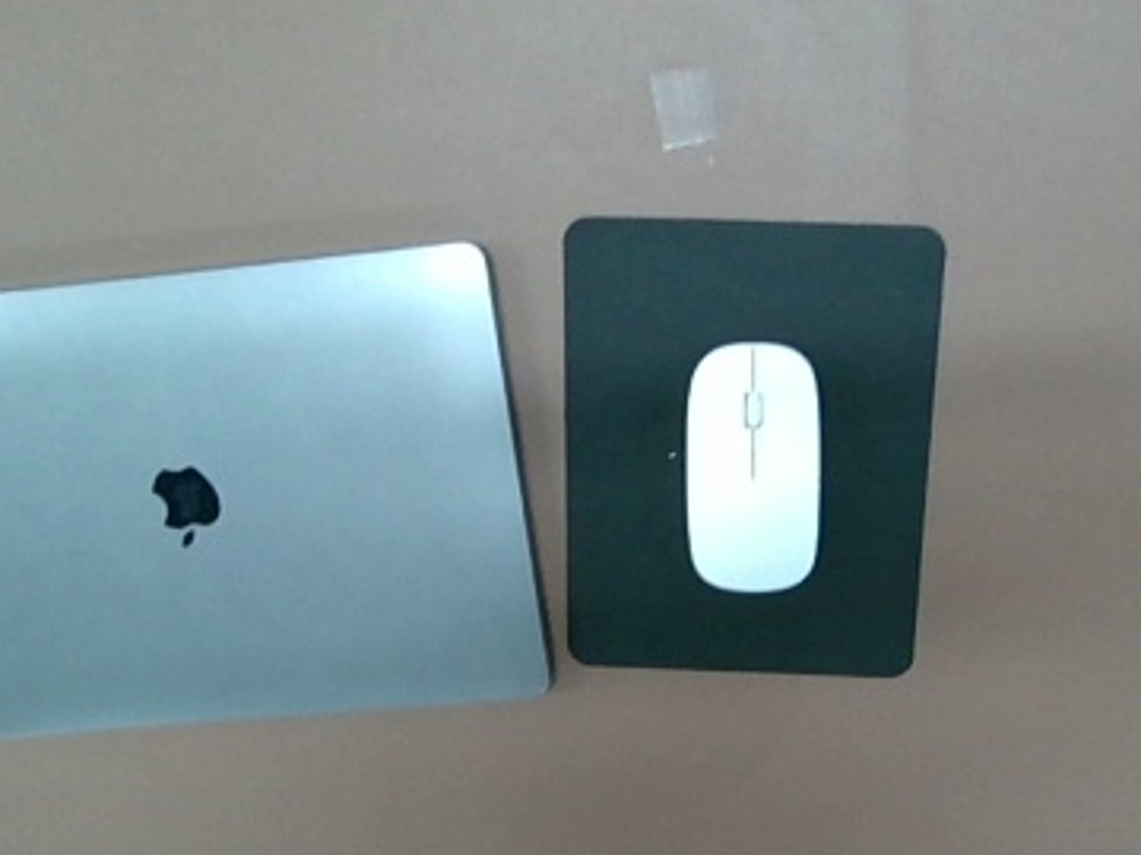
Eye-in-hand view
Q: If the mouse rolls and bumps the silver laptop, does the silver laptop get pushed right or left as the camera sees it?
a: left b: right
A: a: left
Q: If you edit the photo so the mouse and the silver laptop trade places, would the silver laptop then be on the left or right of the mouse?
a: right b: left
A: a: right
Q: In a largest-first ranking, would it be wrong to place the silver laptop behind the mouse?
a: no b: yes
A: b: yes
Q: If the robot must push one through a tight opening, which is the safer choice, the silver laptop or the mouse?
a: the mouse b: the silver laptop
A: a: the mouse
